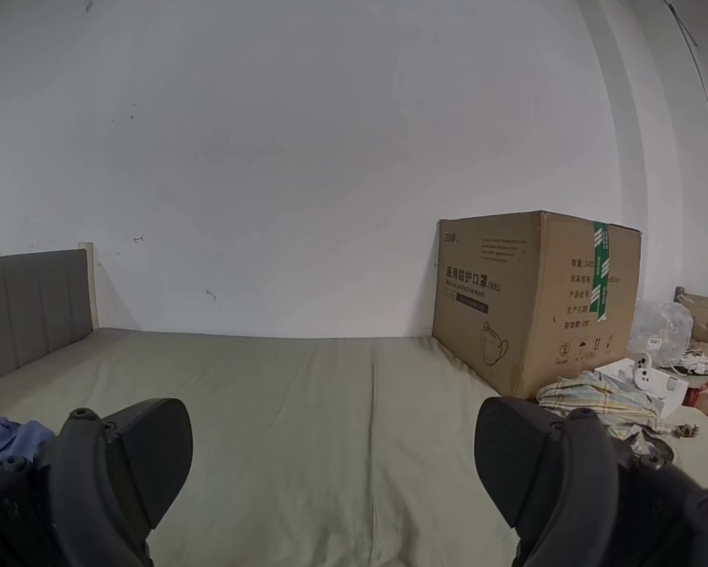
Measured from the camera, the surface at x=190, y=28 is 87.6 centimeters away.
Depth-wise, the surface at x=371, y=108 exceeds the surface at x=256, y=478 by 66.8 centimeters.
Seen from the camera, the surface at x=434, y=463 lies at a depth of 47.6 centimeters.
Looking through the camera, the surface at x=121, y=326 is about 103.3 centimeters away.
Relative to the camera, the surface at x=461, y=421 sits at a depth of 61.5 centimeters.
